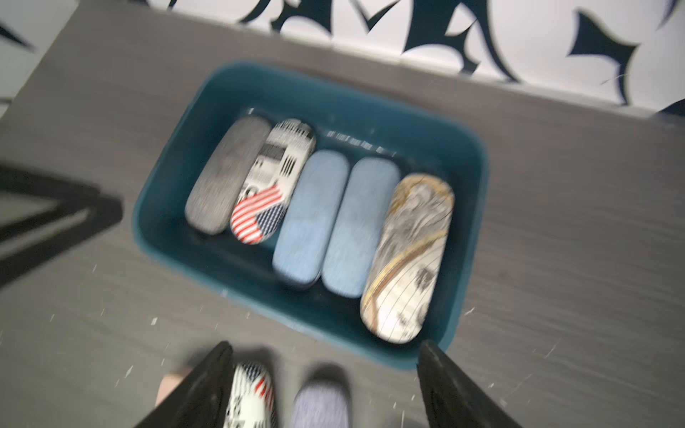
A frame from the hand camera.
Relative to the camera, the spot at (381, 58) sits at a depth of three hundred ninety-five millimetres.
The camera sees the dark teal storage box at pixel (148, 207) at a depth of two hundred sixty-five millimetres.
Going straight from the dark teal storage box at pixel (148, 207) to the spot at (381, 58) covers three hundred ninety-two millimetres.
Ranking the spot at (564, 311) and the spot at (531, 67) by depth, the farther comes out as the spot at (531, 67).
Comparing how far the spot at (144, 57) and the spot at (154, 178) are from the camera, the nearer is the spot at (154, 178).
The spot at (379, 189) is at a depth of two hundred seventy-nine millimetres.
A straight line from the spot at (219, 216) to the spot at (531, 67) would be four hundred eighty-four millimetres long.
Measured from the camera, the spot at (219, 216) is two hundred ninety-three millimetres away.
